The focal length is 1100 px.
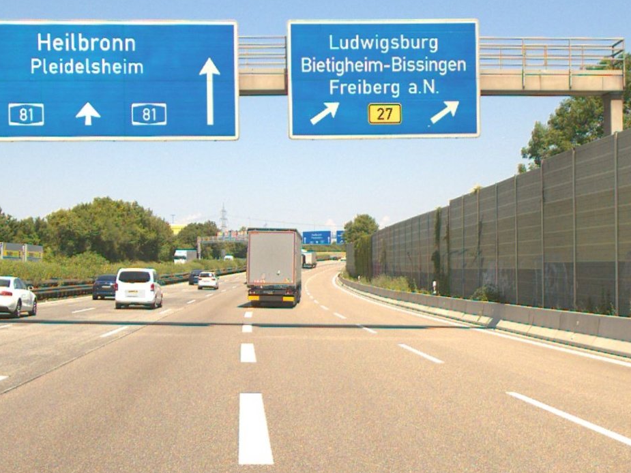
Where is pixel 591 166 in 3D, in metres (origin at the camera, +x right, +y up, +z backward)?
(8.57, 2.07, -34.32)

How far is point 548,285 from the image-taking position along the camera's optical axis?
39.3 m

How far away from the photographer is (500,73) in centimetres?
3499

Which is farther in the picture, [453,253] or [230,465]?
[453,253]

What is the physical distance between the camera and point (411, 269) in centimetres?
7569

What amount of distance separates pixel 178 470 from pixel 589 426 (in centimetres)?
521

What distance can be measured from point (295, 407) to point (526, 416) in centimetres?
277

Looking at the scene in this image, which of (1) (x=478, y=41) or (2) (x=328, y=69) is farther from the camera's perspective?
(1) (x=478, y=41)

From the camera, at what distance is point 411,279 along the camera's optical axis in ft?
238

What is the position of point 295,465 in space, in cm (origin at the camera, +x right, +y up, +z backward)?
(-17, -181, -908)

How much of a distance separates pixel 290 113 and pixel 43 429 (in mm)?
24003

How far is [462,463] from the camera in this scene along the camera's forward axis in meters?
9.43

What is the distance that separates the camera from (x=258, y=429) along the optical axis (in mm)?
11409

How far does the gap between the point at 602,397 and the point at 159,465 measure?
796cm

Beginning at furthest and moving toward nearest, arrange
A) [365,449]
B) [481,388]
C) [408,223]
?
1. [408,223]
2. [481,388]
3. [365,449]

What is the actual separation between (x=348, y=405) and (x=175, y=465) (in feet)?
16.4

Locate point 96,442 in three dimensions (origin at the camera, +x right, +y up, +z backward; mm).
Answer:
(-2061, -1854, -10331)

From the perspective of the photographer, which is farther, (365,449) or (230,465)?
(365,449)

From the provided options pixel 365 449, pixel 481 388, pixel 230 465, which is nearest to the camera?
pixel 230 465

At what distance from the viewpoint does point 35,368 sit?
1856 centimetres

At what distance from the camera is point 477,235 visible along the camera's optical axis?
52.0m

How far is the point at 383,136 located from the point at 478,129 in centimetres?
300

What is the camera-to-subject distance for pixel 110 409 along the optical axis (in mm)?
12931
